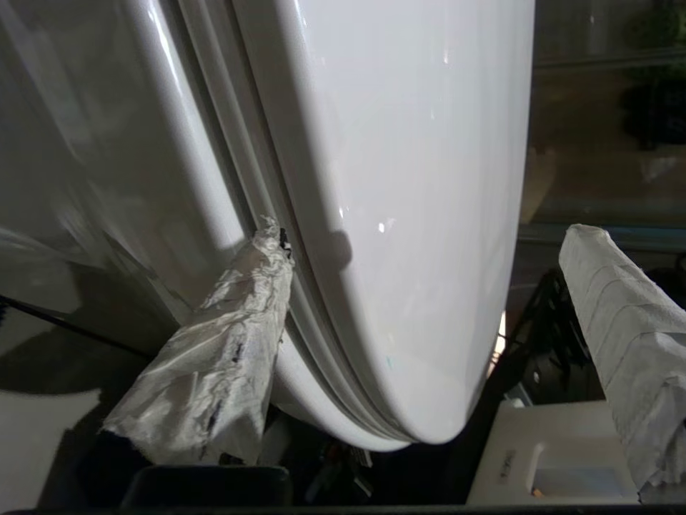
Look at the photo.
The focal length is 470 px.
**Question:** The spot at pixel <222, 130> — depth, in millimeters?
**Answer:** 150 millimeters

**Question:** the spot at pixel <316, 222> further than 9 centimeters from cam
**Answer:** yes

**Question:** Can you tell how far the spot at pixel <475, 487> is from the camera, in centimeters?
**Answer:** 42.3 centimeters

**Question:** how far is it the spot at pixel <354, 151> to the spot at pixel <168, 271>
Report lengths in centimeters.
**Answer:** 8.7 centimeters

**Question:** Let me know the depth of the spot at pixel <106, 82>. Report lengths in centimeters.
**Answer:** 14.7 centimeters

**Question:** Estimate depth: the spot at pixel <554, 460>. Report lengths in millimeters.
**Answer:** 394 millimeters

